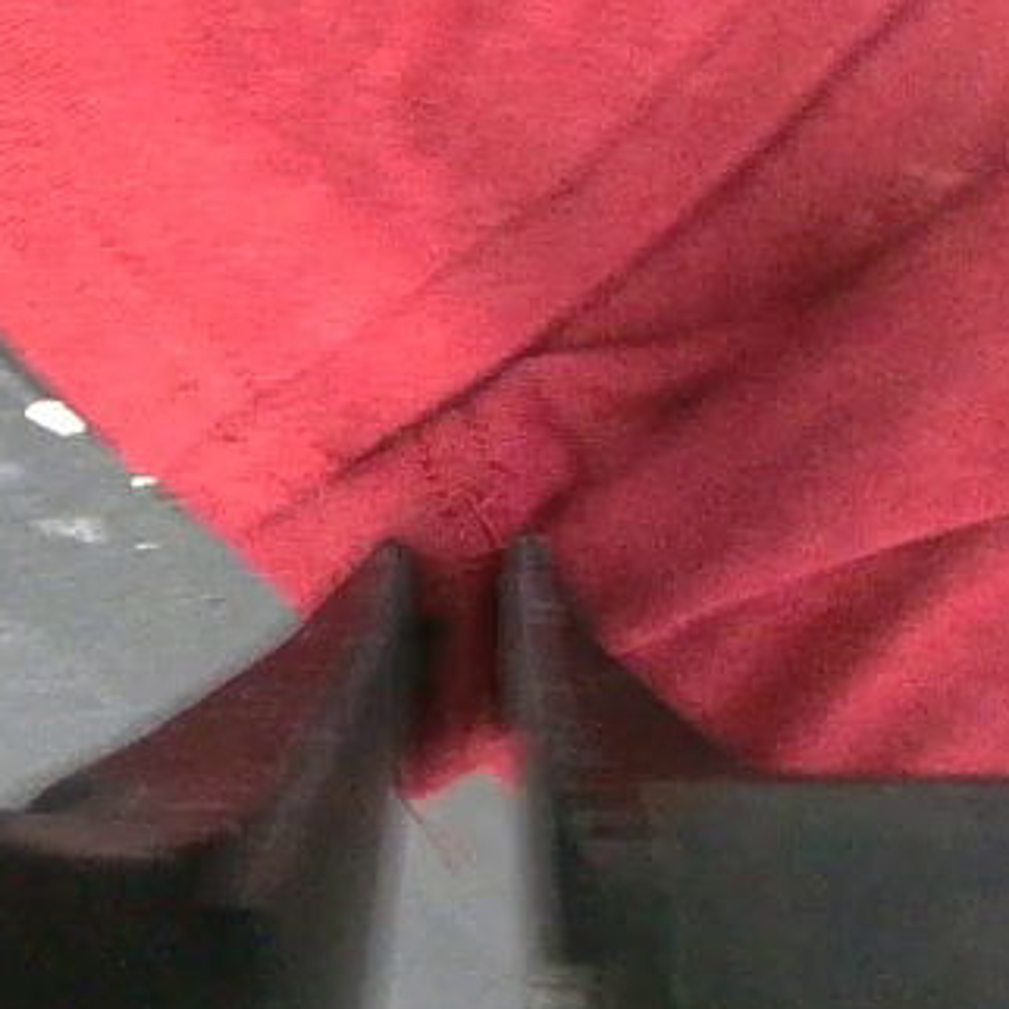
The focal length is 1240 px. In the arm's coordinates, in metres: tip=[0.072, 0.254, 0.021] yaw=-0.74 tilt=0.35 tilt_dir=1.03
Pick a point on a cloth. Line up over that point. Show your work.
Cloth: pixel (835, 148)
Spot straight below the gripper: (458, 566)
Error right in the picture ≈ 0.038 m
Error up in the picture ≈ 0.052 m
Picture right, in the arm's axes = (cos(yaw), sin(yaw)) = (cos(-0.74), sin(-0.74)) = (0.738, -0.674)
Picture up, in the arm's axes = (-sin(yaw), cos(yaw)) = (0.674, 0.738)
Move = error right × picture right + error up × picture up = 0.038 × (0.738, -0.674) + 0.052 × (0.674, 0.738) = (0.063, 0.013) m
Target = tip + move = (0.072, 0.254) + (0.063, 0.013) = (0.135, 0.267) m
Length of the move = √(0.063² + 0.013²) = 0.064 m
Lined up before moving (within 0.02 m)? 0.064 ≥ 0.02, so no
